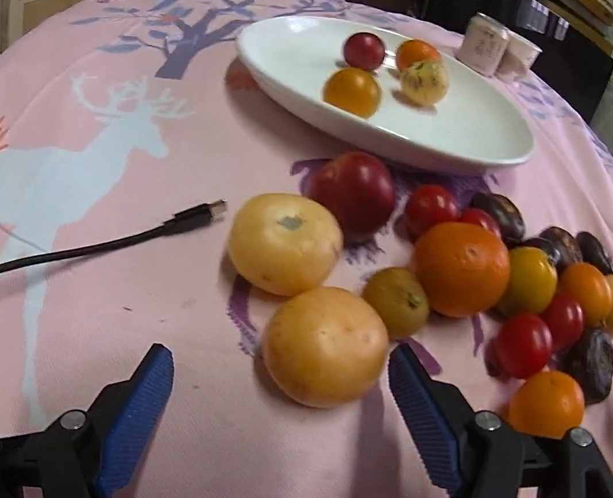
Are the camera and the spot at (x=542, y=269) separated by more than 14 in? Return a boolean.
false
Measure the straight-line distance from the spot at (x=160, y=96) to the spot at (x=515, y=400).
around 10.8 in
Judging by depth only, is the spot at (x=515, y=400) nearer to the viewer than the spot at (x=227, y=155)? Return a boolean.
true
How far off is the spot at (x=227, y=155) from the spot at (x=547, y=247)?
around 7.7 in
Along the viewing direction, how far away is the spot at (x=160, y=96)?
around 8.6 in
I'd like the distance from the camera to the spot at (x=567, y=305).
around 5.8 in
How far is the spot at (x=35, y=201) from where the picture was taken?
around 5.5 in
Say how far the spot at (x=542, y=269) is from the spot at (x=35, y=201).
around 10.0 in
